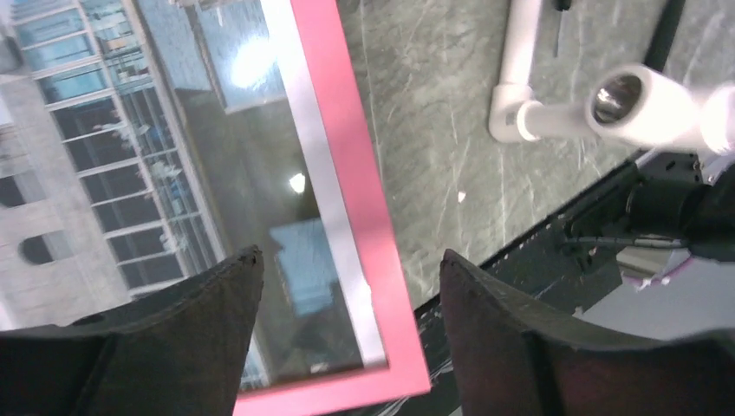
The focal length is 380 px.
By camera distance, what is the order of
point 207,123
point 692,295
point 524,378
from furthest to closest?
1. point 692,295
2. point 207,123
3. point 524,378

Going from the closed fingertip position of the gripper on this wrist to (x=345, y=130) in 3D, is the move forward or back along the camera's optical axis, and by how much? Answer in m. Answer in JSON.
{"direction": "forward", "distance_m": 0.027}

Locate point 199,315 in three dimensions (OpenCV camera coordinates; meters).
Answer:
(-0.041, 0.026, 0.092)

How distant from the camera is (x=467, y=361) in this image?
4.20 inches

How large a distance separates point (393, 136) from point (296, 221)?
0.155m

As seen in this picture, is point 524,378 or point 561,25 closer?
point 524,378

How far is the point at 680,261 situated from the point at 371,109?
446 mm

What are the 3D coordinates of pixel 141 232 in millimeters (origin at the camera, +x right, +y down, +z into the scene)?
(-130, 13, 215)

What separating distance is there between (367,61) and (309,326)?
8.41 inches

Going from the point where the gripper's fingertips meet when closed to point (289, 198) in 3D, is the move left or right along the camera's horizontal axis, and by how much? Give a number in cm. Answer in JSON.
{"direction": "left", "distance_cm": 3.5}

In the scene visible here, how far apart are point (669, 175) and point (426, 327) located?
0.338 meters

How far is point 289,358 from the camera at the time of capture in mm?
222

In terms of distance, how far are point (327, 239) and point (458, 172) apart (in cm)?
19.2

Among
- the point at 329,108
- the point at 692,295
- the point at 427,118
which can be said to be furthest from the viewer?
the point at 692,295

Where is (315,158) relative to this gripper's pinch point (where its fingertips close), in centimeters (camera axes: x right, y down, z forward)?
(-2.0, -4.4, 4.0)

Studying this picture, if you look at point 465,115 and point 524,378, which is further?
point 465,115

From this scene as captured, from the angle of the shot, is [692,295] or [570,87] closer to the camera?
[570,87]

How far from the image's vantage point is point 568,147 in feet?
1.272

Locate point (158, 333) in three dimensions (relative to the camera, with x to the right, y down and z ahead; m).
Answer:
(-0.042, 0.025, 0.074)

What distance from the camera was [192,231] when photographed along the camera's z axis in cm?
21.2

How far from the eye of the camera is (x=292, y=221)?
20.2 cm

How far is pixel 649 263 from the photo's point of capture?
1.459 feet

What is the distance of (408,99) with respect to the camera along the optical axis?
0.325 meters

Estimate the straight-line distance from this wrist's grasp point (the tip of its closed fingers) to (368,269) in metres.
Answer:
0.055

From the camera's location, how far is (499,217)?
375 mm

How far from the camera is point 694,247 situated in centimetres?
34.3

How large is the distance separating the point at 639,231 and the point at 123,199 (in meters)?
0.482
